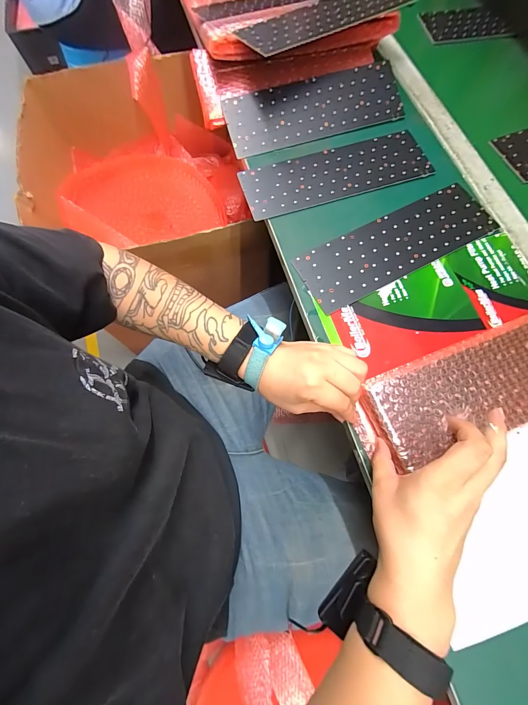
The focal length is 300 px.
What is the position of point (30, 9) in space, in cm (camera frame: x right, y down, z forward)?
(-69.9, -102.8, 90.7)

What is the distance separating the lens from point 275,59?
0.476 m

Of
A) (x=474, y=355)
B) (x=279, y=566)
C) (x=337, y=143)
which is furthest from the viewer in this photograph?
(x=337, y=143)

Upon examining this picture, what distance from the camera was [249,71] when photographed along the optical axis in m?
0.483

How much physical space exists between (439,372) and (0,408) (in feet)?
1.244

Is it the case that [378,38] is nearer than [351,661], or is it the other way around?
[351,661]

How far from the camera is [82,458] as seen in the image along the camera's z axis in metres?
0.192

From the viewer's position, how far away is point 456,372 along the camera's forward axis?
333mm

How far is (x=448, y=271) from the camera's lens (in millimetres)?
403

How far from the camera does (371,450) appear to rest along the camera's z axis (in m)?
0.331

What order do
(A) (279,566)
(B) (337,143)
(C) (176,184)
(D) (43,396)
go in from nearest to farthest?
(D) (43,396), (A) (279,566), (B) (337,143), (C) (176,184)

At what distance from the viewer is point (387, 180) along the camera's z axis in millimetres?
452

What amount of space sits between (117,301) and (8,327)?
0.470ft

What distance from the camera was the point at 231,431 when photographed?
18.27 inches

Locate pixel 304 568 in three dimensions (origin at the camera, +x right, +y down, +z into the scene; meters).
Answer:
(0.054, 0.285, 0.400)

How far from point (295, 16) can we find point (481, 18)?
16.91 inches

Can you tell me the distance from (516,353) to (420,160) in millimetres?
321

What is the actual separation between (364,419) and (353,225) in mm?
267

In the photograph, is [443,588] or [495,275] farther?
[495,275]

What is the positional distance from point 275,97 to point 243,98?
0.050m

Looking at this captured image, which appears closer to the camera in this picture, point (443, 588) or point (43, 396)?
point (43, 396)

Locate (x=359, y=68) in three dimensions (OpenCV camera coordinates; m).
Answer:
(0.154, -0.457, 0.488)

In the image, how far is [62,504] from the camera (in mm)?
167
